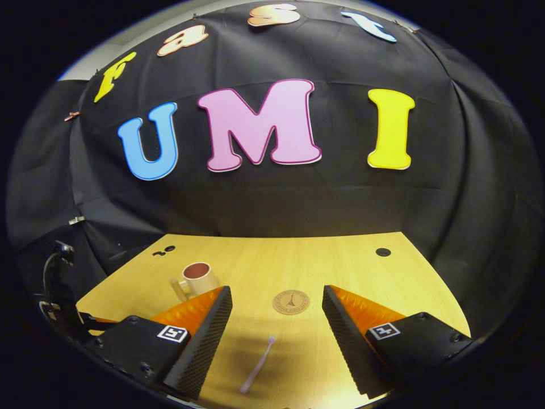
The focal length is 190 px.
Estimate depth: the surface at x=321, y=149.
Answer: 20.0 in.
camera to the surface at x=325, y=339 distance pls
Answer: 9.8 in.
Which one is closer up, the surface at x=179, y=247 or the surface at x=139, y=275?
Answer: The surface at x=139, y=275.
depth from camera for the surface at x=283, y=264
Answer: 21.0 in.
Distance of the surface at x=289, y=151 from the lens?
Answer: 20.5 in.
